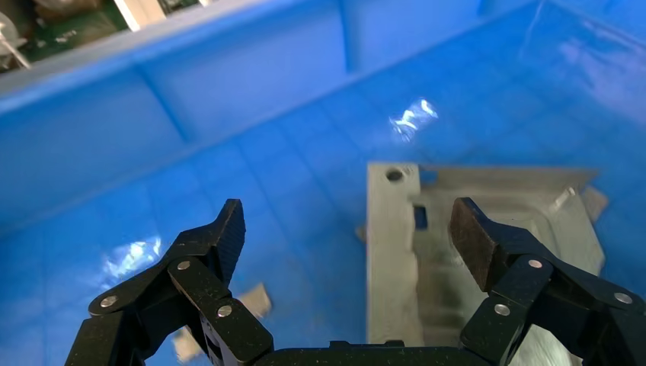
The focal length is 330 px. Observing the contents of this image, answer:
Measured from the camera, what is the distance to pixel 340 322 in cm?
19.9

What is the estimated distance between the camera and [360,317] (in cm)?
19.9

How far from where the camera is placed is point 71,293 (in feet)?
0.76

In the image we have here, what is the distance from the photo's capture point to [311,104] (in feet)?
1.05

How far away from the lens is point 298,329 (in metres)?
0.20

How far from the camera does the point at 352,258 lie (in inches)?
8.79
